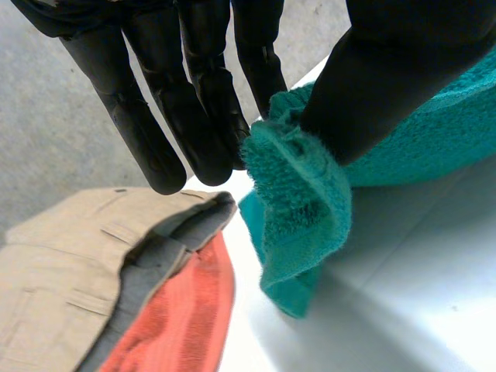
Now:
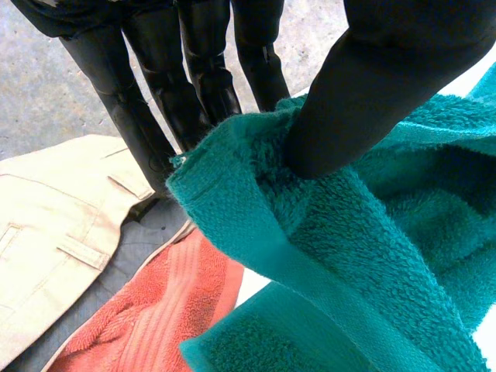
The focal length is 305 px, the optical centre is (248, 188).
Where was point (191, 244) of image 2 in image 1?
[185, 275]
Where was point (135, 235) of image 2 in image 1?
[133, 278]
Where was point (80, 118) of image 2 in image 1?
[72, 173]
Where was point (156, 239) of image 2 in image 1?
[153, 277]
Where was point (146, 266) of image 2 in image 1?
[148, 303]
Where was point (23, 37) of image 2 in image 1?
[8, 113]
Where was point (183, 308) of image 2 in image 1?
[184, 335]
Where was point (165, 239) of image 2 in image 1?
[161, 275]
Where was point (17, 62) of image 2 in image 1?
[6, 136]
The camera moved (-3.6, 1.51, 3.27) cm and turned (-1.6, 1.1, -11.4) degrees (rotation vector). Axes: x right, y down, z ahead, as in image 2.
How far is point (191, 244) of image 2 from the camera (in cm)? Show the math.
In image 1: (185, 275)
Lens distortion: small
Without the rotation = (185, 275) rotated by (1.6, -1.1, 11.4) degrees = (164, 252)
Shift in x = 164 − 191 = -27 px
Pixels from centre = 164 − 248 = -84 px
Depth = (focal length × move right − pixels from centre × move ahead) / shift = (305 × (-3.6) − (-84) × 3.27) / (-27) = (-1098 − (-274.68)) / (-27) = -823.32 / (-27) = 30.5 cm
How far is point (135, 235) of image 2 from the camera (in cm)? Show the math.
In image 1: (133, 278)
Lens distortion: small
Without the rotation = (133, 278) rotated by (1.6, -1.1, 11.4) degrees = (112, 245)
Shift in x = 112 − 135 = -23 px
Pixels from centre = 112 − 248 = -136 px
Depth = (focal length × move right − pixels from centre × move ahead) / shift = (305 × (-3.6) − (-136) × 3.27) / (-23) = (-1098 − (-444.72)) / (-23) = -653.28 / (-23) = 28.4 cm
